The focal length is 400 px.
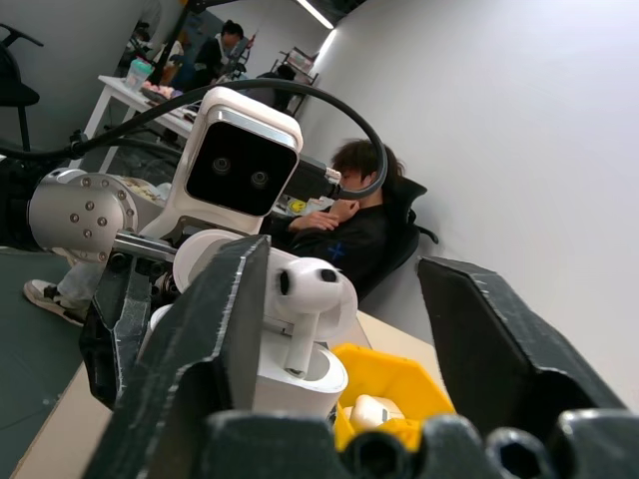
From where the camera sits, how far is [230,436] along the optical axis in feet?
0.172

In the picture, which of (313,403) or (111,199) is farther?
(111,199)

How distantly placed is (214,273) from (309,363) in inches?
2.44

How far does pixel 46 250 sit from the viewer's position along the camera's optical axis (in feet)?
0.892

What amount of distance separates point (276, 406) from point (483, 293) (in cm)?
7.0

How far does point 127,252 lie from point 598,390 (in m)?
0.161

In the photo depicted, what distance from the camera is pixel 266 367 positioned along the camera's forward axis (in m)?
0.112

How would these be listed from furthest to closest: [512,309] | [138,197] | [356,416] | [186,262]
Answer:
[356,416]
[138,197]
[186,262]
[512,309]

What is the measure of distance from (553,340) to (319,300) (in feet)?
0.208

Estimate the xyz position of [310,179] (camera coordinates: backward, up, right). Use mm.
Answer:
(-193, 29, -2)

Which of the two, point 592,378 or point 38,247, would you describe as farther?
point 38,247

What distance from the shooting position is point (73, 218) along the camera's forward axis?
25.0cm

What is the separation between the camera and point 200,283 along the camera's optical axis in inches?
2.79

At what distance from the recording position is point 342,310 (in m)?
0.128

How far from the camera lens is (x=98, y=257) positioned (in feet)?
0.834

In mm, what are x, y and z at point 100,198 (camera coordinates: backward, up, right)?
(-245, 25, -134)

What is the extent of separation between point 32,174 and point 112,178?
53 millimetres

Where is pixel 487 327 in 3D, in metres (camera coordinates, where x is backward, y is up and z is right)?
(-0.070, -0.016, 0.031)

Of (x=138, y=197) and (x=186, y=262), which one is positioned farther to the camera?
(x=138, y=197)

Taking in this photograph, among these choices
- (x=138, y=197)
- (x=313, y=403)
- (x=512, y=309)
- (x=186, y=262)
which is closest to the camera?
(x=512, y=309)

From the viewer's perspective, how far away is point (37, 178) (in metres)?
0.250

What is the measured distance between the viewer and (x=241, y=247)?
90 millimetres

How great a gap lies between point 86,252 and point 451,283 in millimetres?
247
